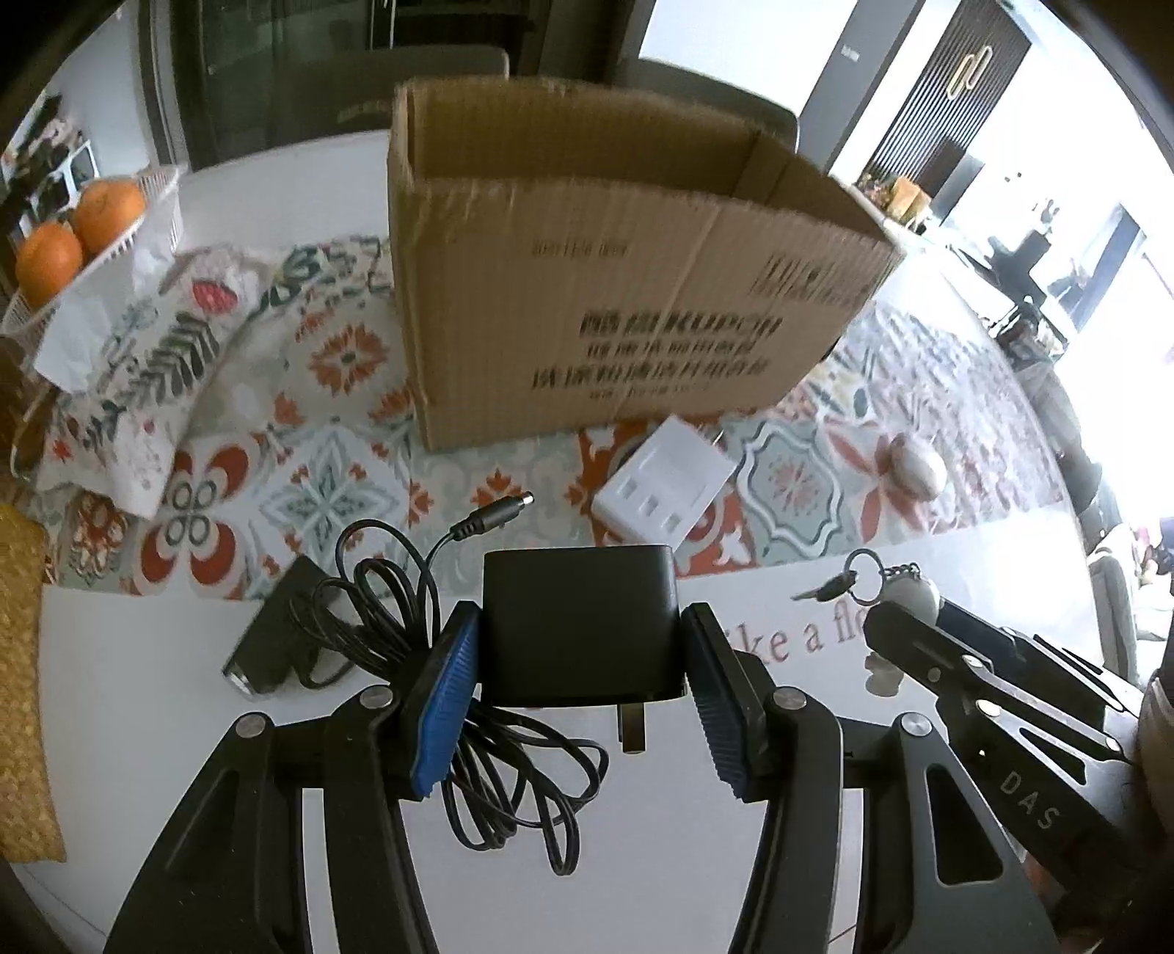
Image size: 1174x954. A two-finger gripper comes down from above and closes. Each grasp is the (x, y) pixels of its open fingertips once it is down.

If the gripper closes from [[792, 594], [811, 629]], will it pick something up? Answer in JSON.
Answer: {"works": false, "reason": "misses"}

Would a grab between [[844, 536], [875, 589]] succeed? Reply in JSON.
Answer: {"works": false, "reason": "misses"}

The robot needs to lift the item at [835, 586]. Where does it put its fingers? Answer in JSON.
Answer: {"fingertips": [[825, 562], [845, 608]]}

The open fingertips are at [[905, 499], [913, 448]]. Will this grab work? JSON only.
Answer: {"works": true}

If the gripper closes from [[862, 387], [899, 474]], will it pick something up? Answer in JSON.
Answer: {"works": false, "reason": "finger_hits_object"}

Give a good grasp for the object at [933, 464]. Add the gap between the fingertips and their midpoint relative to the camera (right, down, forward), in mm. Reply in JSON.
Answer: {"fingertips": [[889, 428], [927, 519]], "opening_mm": 83, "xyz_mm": [265, -22, 296]}

